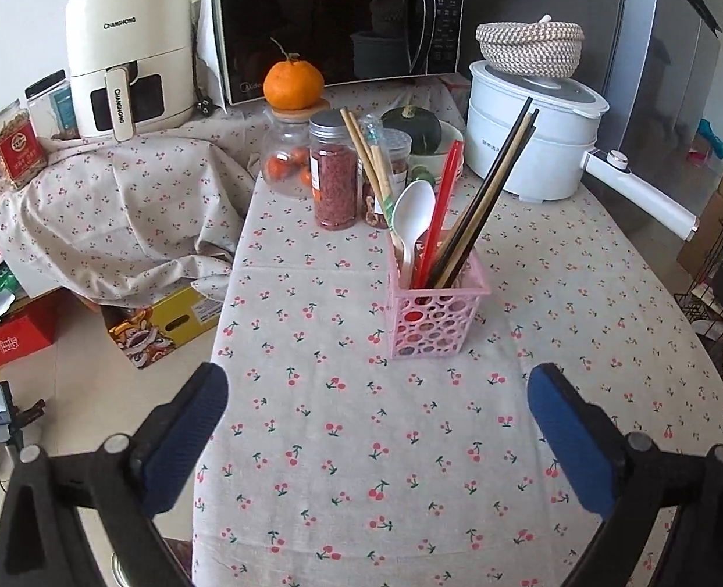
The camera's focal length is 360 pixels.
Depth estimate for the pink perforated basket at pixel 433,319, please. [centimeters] 29.1
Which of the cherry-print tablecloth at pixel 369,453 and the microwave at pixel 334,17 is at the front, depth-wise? cherry-print tablecloth
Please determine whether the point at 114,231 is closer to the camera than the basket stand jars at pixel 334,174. No
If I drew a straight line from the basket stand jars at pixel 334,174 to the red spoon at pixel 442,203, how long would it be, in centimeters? 17.3
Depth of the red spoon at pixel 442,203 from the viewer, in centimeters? 26.6
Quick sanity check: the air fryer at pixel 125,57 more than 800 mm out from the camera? No
